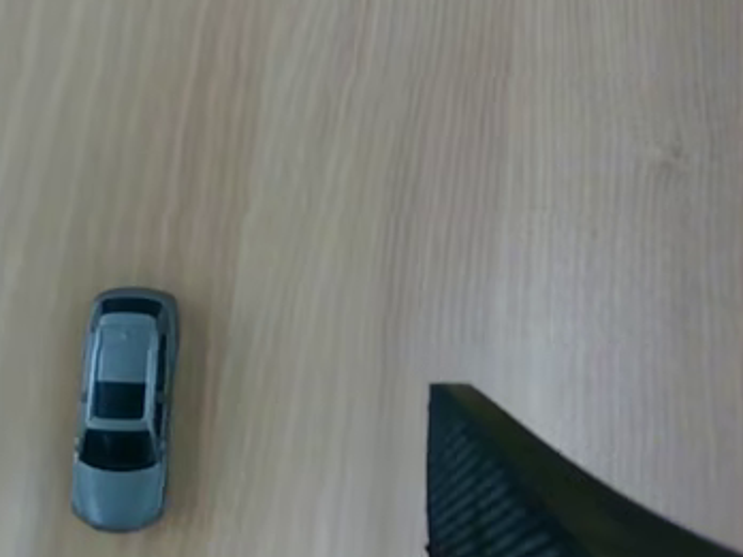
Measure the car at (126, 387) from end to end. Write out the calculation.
True size ≈ 6.7 cm
Endpoints: (115, 531), (135, 288)
Size in pixels = √((135 − 115)² + (531 − 288)²) = 244 px
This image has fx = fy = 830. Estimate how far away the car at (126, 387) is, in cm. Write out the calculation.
Depth = focal length × true size ÷ size in pixels = 830 × 6.7 ÷ 244 = 22.8 cm
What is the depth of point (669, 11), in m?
0.296
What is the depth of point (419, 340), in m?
0.262
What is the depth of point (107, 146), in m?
0.262
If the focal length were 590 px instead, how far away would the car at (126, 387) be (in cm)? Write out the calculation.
Depth = focal length × true size ÷ size in pixels = 590 × 6.7 ÷ 244 = 16.2 cm
